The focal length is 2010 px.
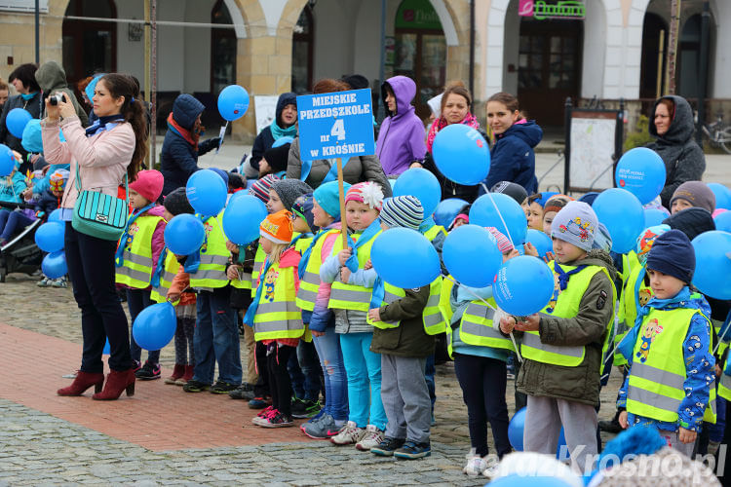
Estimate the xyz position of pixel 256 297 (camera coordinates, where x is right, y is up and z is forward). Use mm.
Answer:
(-685, -341, 12667)

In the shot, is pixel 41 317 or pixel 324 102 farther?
pixel 41 317

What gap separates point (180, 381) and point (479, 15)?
35.7 meters

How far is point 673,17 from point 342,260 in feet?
35.9

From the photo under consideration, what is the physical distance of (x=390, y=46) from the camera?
57.4 metres

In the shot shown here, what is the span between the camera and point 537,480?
3943mm

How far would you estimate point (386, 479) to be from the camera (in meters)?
10.2

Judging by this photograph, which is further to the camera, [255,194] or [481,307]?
[255,194]

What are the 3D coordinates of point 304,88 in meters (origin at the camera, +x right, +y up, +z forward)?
(-1.72, 4.38, 56.64)

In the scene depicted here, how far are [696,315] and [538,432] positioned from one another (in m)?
1.32

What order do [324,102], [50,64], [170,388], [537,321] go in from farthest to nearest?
[50,64] → [170,388] → [324,102] → [537,321]

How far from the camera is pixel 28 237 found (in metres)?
22.2

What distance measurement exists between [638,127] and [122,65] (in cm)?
1445

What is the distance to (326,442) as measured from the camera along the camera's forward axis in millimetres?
11737

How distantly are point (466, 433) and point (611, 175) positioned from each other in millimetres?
15983

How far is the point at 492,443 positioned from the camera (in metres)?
11.7

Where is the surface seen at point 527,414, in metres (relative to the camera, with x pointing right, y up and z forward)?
(0.80, -0.84, 9.88)

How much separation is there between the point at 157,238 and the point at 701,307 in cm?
656

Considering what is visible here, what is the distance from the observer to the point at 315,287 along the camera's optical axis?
1191 cm

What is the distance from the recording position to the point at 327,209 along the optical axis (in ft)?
39.3

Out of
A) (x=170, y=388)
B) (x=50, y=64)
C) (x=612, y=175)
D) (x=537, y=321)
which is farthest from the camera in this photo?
(x=612, y=175)

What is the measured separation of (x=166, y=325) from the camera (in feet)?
44.3

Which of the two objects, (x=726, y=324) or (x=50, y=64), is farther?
(x=50, y=64)
